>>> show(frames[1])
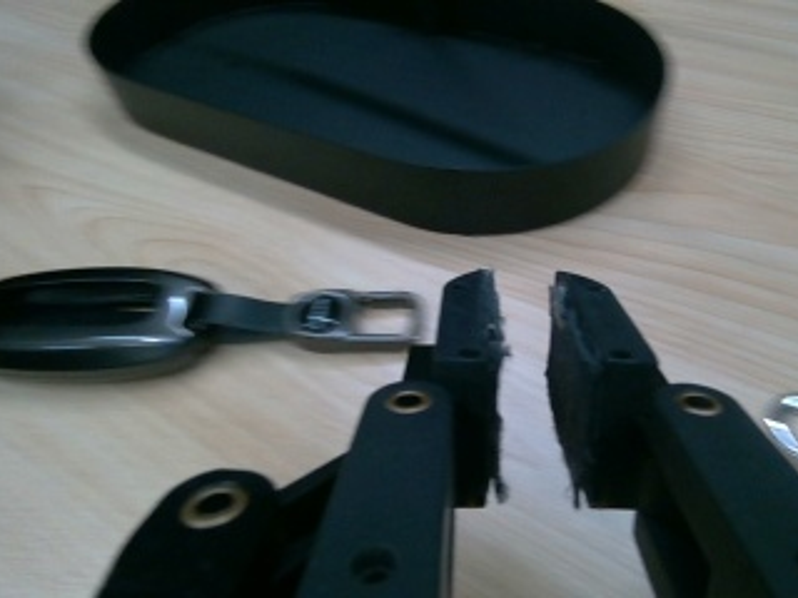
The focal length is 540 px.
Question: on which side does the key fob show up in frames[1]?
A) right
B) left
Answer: B) left

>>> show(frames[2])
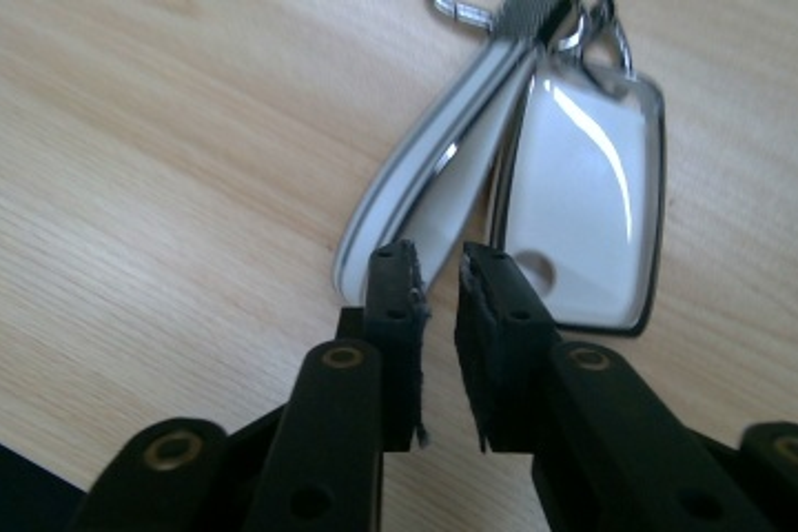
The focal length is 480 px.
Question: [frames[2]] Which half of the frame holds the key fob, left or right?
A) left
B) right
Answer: B) right

